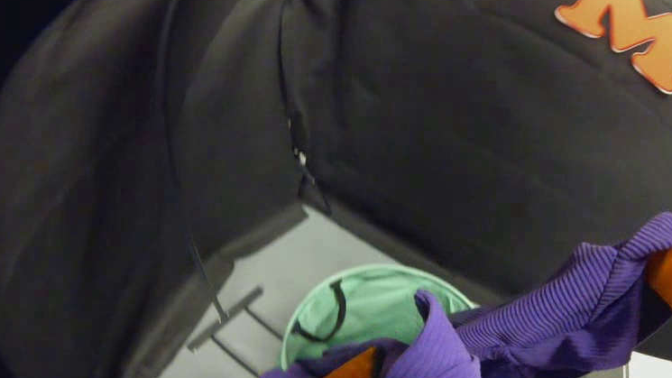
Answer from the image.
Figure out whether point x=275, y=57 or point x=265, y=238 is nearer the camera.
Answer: point x=275, y=57
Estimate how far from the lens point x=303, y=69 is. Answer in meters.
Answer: 0.746
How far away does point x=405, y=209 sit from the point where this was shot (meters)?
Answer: 0.863
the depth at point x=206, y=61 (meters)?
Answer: 0.561
